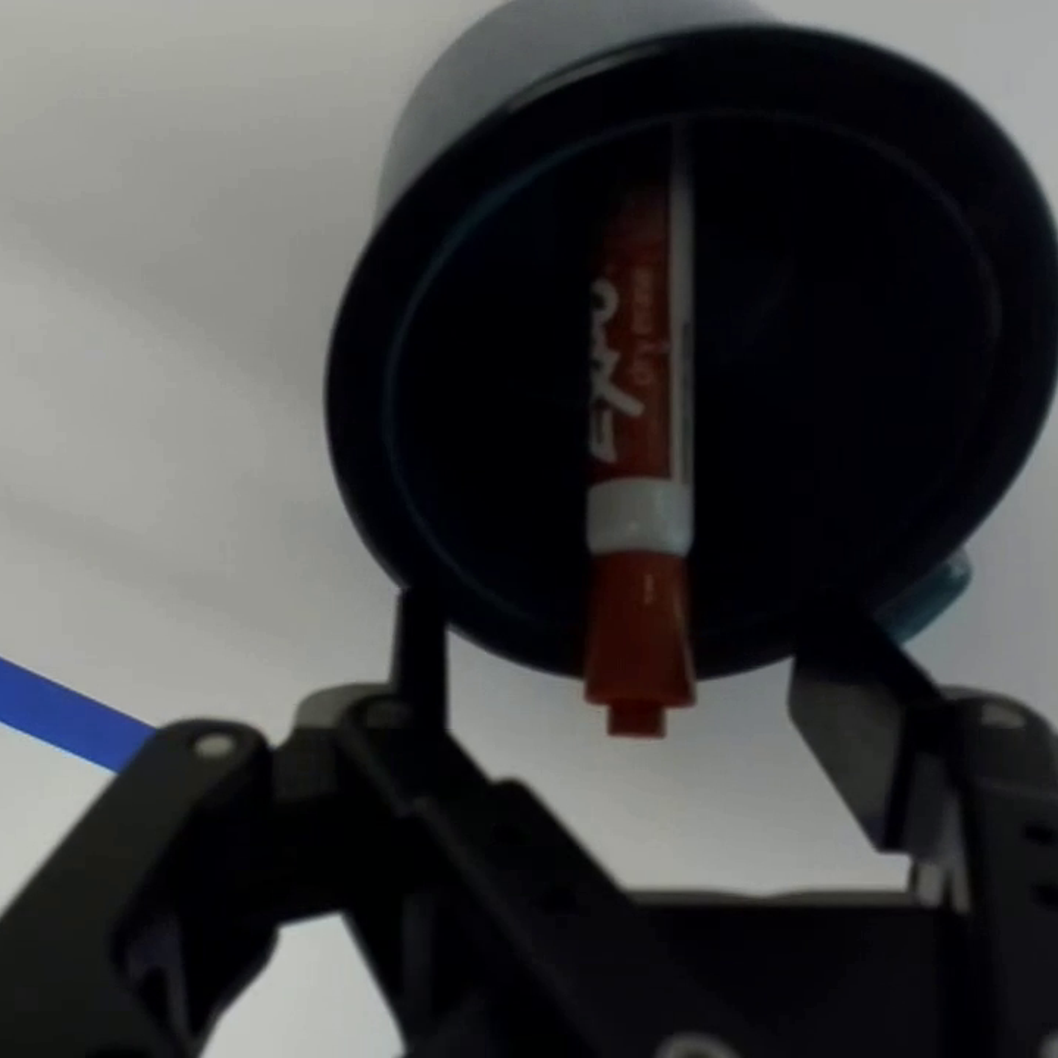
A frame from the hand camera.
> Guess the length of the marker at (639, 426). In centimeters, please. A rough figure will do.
Estimated 8 centimeters.
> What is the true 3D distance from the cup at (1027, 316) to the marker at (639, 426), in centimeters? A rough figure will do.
It comes to 5 centimeters.
